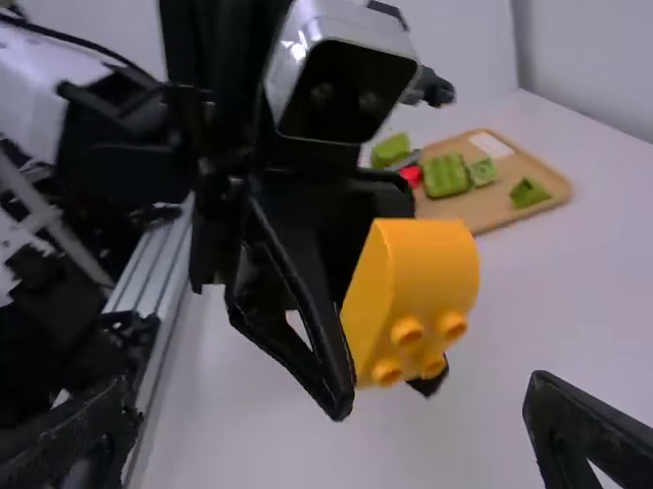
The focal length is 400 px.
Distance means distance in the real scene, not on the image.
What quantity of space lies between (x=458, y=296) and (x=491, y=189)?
48.7 centimetres

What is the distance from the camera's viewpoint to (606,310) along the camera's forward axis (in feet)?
1.16

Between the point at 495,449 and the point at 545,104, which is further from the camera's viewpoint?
the point at 545,104

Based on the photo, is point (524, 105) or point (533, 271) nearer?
point (533, 271)

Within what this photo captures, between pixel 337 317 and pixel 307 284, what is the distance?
14mm

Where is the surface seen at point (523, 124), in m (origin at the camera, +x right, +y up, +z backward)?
(0.332, 0.211, -0.673)

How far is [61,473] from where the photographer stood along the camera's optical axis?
0.238 ft

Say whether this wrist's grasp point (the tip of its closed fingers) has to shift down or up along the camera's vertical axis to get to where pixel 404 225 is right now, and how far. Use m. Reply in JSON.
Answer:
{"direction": "up", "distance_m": 0.041}

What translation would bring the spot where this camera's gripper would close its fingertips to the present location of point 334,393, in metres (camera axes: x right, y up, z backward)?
(0.001, -0.009, -0.027)

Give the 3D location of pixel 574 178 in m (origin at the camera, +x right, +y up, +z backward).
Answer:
(0.320, 0.092, -0.514)

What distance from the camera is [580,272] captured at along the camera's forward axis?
396 millimetres

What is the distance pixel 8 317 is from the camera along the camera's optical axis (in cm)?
32.3

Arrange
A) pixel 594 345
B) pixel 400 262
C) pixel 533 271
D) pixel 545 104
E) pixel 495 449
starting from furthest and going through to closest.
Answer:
pixel 545 104, pixel 533 271, pixel 594 345, pixel 495 449, pixel 400 262

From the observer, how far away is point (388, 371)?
11.3cm

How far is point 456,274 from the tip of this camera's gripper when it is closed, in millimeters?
46

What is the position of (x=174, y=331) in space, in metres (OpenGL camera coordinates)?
(-0.210, -0.114, -0.549)

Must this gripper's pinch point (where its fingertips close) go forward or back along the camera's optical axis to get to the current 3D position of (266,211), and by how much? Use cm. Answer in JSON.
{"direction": "forward", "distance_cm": 4.7}

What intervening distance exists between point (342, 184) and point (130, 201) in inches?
5.36

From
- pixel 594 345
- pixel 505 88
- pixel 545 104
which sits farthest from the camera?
pixel 505 88

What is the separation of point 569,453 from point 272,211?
10.8 centimetres

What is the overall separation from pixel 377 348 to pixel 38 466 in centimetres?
7.7

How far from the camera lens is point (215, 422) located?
1.329 ft

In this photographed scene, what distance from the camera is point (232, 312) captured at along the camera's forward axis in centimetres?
16.9

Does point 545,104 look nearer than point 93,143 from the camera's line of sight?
No

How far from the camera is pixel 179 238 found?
0.73 meters

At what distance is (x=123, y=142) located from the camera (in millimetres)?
217

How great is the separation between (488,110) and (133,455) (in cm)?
78.6
